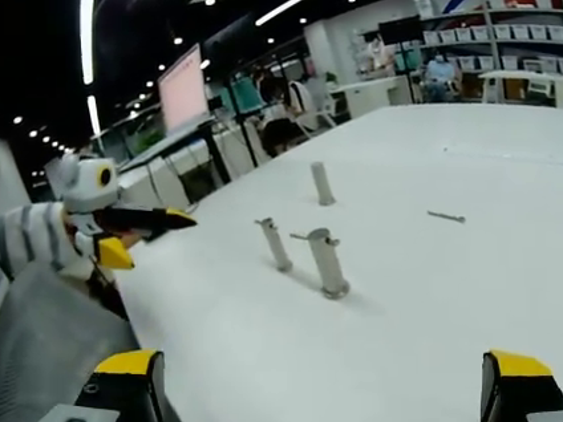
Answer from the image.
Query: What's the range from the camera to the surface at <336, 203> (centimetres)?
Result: Around 42.1 centimetres
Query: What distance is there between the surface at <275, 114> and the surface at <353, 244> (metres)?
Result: Around 2.386 metres
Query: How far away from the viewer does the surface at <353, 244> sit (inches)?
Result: Around 12.2 inches
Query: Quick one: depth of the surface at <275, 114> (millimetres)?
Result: Around 2503 millimetres
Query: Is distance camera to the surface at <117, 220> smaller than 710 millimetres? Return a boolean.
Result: True
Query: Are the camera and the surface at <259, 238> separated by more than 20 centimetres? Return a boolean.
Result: True
